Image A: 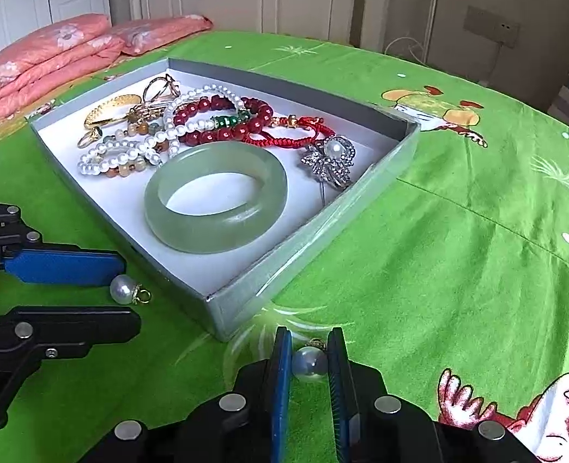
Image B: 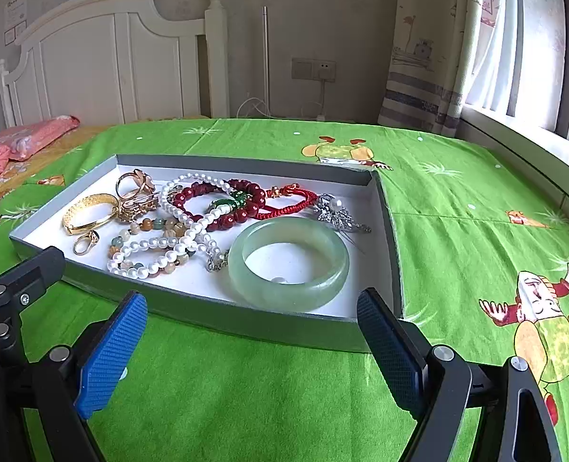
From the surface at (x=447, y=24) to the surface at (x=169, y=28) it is 103.4 centimetres.
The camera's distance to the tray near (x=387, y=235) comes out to 19.5 centimetres.
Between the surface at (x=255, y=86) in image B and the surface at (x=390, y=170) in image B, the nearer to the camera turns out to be the surface at (x=390, y=170) in image B.
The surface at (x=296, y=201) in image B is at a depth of 27.1 centimetres.
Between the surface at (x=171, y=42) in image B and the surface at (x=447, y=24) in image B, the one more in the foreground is the surface at (x=447, y=24) in image B.
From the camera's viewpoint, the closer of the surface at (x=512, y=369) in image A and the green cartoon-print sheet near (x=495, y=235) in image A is the surface at (x=512, y=369) in image A.
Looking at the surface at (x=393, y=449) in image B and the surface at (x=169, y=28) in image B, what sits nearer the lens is the surface at (x=393, y=449) in image B.
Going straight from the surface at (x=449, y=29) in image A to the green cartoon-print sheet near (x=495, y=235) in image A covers 102.8 centimetres.
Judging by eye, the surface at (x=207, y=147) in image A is 19.5 centimetres from the camera.
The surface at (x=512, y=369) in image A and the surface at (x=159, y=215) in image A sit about 17.9 centimetres from each other.
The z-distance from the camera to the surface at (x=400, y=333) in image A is 12.9 centimetres.
